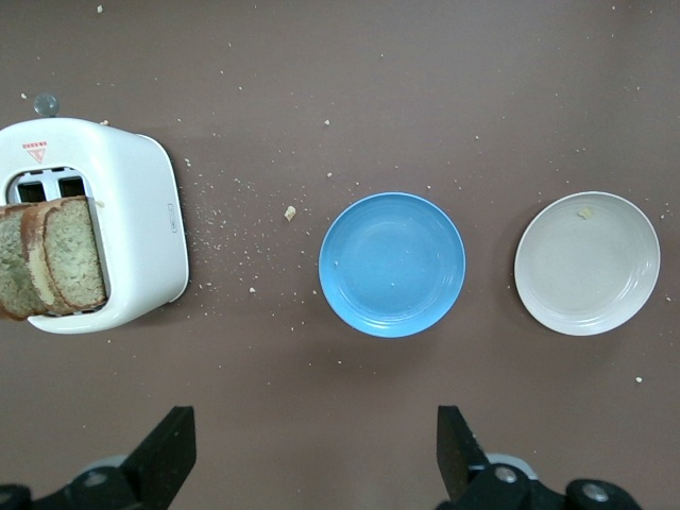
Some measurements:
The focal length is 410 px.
> Is the toaster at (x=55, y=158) still farther away than 0.36 m along the line the tool tip is pointing?
A: No
B: Yes
A: No
> The toaster sits on which side of the fingers, left or right?
A: left
B: right
A: left
